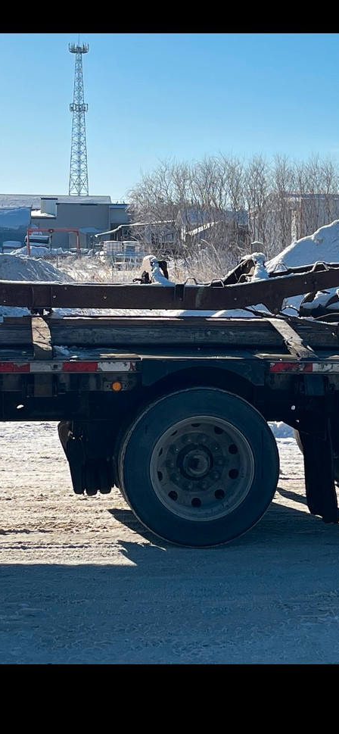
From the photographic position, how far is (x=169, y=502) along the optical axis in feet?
21.8

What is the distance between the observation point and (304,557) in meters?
6.49

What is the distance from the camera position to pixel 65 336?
6.92m

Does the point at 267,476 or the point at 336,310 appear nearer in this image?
the point at 267,476

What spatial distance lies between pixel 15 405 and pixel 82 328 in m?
0.77

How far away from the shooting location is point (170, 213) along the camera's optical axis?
113 feet

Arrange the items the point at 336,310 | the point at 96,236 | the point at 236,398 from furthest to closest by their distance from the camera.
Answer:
the point at 96,236 → the point at 336,310 → the point at 236,398

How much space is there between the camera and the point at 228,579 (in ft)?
19.6

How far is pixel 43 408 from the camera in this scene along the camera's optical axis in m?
7.03

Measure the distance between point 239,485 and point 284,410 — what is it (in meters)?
0.85

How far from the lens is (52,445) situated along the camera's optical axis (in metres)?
10.4

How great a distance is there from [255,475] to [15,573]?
182cm

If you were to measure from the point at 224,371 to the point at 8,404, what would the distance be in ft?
5.38

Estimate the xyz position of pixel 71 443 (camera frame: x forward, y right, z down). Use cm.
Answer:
(731, -77, 60)

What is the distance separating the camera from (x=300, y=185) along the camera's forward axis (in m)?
32.7

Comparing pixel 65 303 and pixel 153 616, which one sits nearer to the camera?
pixel 153 616

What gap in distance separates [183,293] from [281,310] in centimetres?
91

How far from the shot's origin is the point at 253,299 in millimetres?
7465

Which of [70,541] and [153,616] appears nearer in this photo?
[153,616]

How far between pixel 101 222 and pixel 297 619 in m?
64.2

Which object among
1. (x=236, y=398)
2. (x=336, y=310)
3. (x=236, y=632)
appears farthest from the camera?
(x=336, y=310)

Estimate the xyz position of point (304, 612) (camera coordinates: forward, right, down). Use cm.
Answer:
(534, 78, 141)

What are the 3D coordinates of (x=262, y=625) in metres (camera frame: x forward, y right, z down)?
(5.11, 0.51, 1.42)
